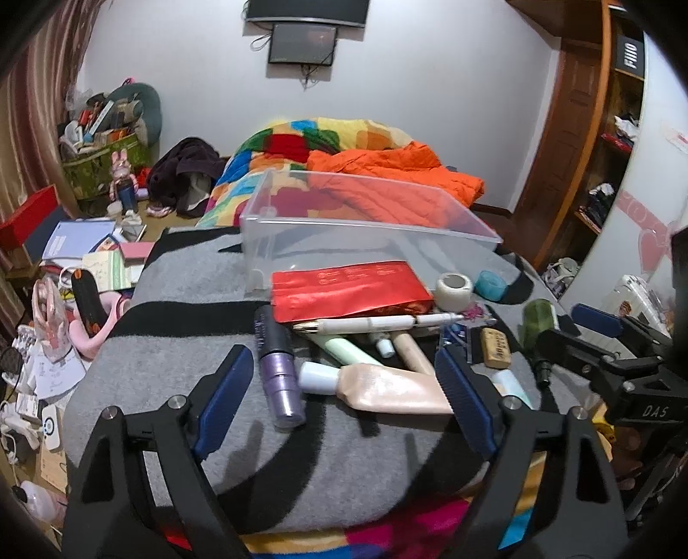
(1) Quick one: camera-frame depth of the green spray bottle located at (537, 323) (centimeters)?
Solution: 20.6 centimeters
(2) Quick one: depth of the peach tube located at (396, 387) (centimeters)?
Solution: 15.2 centimeters
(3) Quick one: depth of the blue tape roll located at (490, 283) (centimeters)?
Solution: 29.1 centimeters
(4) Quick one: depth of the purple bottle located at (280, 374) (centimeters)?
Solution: 15.0 centimeters
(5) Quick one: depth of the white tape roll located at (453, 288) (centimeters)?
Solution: 23.7 centimeters
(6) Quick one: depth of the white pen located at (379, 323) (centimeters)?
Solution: 19.0 centimeters
